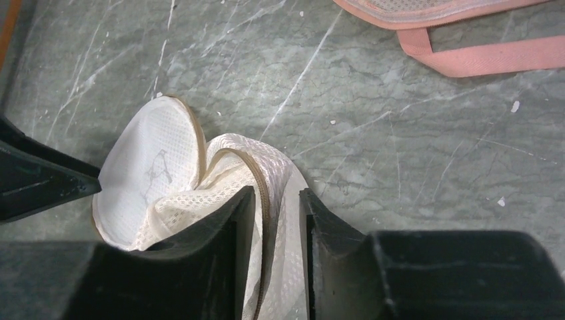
Does the gap between the lens and the spot at (452, 17) exceed 20in? (yes/no)
No

depth check: the spot at (236, 101) vs the spot at (34, 77), which is farther
From the camera's viewpoint, the farther of the spot at (236, 101) and the spot at (34, 77) is the spot at (34, 77).

Which is the far one, the spot at (458, 85) or the spot at (295, 50)?
Of the two, the spot at (458, 85) and the spot at (295, 50), the farther is the spot at (295, 50).

How far into the scene is the spot at (366, 122), counting from the camera? (in inches)
The camera is separated from the spot at (366, 122) by 9.3in.

how about the spot at (458, 130), is it farther than 14in from the camera
(yes/no)
No

How far is the spot at (452, 17) from the spot at (236, 101)? (in inches)
The vector from the spot at (452, 17) to the spot at (236, 101) has a length of 7.5in.

